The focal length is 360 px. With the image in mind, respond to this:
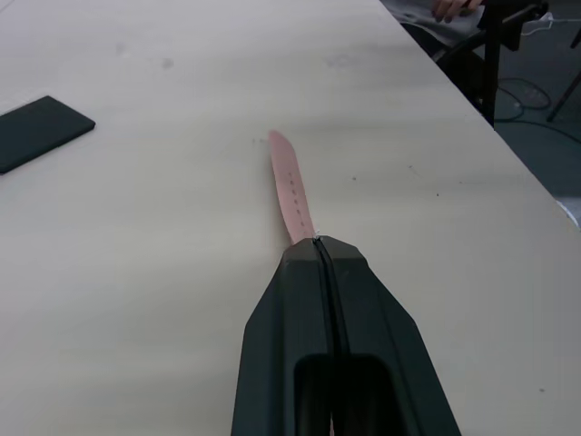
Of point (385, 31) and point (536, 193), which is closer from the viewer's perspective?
point (536, 193)

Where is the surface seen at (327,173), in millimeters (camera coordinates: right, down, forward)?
(19, -21, 175)

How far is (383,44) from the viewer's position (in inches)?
11.16

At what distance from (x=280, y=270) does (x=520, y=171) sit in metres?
0.155

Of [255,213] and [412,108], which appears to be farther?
[412,108]

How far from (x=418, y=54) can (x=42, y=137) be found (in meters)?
0.261

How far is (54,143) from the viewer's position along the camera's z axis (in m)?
0.200

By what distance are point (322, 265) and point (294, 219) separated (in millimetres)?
68

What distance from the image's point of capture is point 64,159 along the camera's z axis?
0.200 metres

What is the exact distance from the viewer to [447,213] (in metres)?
0.156

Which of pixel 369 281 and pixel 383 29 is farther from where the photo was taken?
pixel 383 29

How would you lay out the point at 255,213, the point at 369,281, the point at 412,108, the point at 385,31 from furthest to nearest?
the point at 385,31
the point at 412,108
the point at 255,213
the point at 369,281

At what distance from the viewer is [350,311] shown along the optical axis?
0.065 m

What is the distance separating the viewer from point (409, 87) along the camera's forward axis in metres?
0.235

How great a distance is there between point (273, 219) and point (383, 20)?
0.260 m

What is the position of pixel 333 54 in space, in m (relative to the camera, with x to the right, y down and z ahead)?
(0.035, -0.125, 0.275)

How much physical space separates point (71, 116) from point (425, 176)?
8.21 inches

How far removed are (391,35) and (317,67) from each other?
83mm

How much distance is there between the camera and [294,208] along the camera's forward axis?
0.485 feet

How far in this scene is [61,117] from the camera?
21.6 cm

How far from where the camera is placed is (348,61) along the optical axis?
26.7cm

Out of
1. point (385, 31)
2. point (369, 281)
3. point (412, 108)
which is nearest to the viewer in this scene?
point (369, 281)

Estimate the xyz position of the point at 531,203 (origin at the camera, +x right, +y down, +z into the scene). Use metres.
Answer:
(0.109, -0.006, 0.158)
